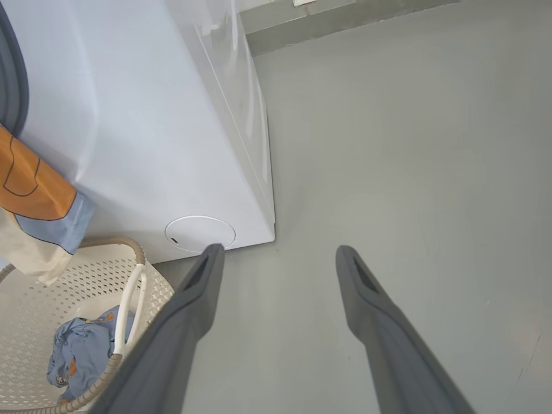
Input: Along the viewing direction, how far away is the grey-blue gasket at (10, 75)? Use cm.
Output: 23.5 centimeters
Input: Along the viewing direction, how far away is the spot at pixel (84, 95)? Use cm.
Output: 25.0 centimeters
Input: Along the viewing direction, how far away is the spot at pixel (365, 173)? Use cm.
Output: 51.9 centimeters
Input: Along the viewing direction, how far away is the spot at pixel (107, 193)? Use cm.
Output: 33.9 centimeters
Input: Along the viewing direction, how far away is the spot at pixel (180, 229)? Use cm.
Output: 41.0 centimeters
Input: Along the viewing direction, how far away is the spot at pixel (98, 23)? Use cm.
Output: 19.6 centimeters
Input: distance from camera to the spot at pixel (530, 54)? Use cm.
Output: 59.2 centimeters
